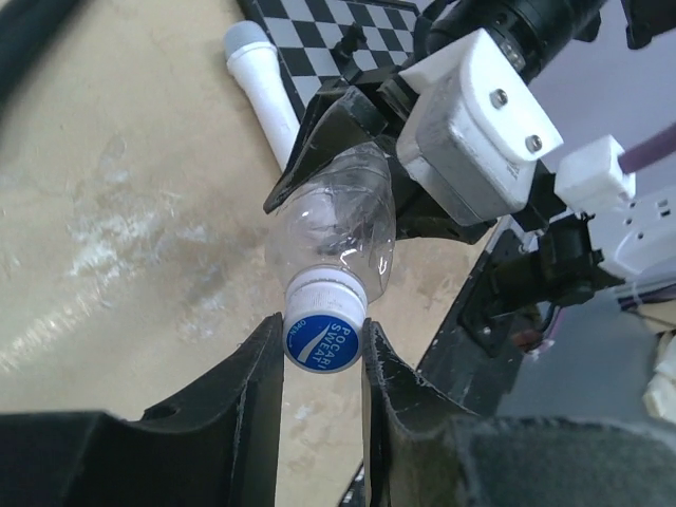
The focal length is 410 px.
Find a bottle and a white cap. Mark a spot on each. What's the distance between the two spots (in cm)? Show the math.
Bottle: pixel (330, 248), depth ≈ 16.6 cm
White cap: pixel (327, 301), depth ≈ 14.0 cm
Difference across the image ≈ 1.8 cm
Depth difference = 16.6 − 14.0 = 2.6 cm
Total distance = √(difference across the image² + depth difference²) = √(1.8² + 2.6²) = 3.2 cm
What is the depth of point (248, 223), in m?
0.37
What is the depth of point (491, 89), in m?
0.12
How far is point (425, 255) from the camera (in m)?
0.49
